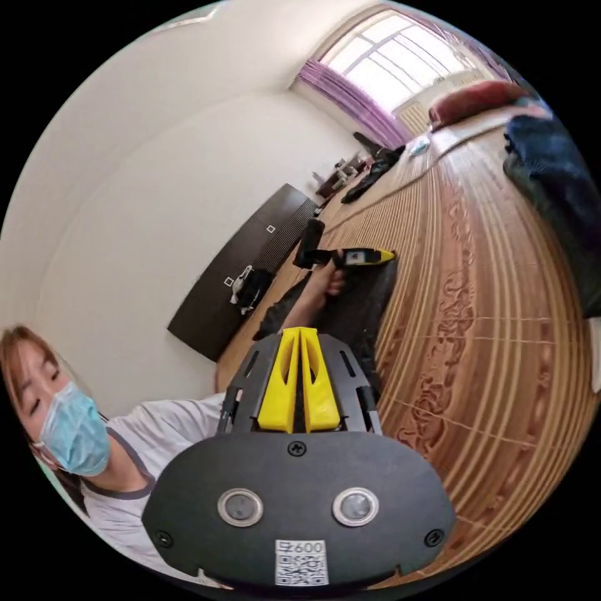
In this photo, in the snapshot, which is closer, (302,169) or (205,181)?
(205,181)

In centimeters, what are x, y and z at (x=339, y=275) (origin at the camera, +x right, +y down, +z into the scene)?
(9.5, -7.8, 42.2)

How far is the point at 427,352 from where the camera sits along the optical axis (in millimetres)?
175

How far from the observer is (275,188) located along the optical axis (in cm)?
205.5

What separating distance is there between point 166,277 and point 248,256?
994 millimetres

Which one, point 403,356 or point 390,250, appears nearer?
point 403,356

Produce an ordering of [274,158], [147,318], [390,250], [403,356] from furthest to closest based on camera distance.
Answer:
[274,158] → [147,318] → [390,250] → [403,356]

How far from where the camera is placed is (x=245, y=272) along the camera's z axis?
1457 millimetres

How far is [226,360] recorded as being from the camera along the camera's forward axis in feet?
4.117

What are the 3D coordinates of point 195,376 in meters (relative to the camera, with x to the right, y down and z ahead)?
(-1.198, 0.788, 1.702)

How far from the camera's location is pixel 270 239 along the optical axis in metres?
2.022

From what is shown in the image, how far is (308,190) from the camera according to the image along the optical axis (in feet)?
7.297

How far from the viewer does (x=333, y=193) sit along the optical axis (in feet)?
6.940

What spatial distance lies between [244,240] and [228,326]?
100.7cm

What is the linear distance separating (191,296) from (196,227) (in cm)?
81.6

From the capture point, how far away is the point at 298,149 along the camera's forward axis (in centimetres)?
217.1

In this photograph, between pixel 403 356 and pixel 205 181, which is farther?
pixel 205 181

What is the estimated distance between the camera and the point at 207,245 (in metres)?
1.784

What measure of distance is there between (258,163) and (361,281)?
2.622m

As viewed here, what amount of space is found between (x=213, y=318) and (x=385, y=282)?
72.64 inches

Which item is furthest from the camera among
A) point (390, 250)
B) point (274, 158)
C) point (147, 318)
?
point (274, 158)

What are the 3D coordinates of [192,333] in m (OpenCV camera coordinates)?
(-1.187, 0.291, 1.702)

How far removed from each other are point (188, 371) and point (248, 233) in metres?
1.751
